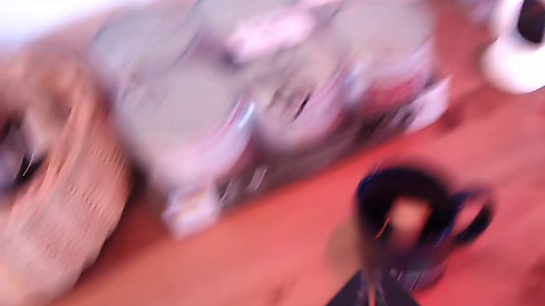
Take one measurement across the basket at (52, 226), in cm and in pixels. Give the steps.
Real size ≈ 22.1 cm
Edge pixels: (60, 293), (61, 53)
Apparent size = sqrt((61 - 60)^2 + (293 - 53)^2) = 240 px
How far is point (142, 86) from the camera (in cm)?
44.5
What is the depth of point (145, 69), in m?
0.454
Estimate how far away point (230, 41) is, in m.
0.474
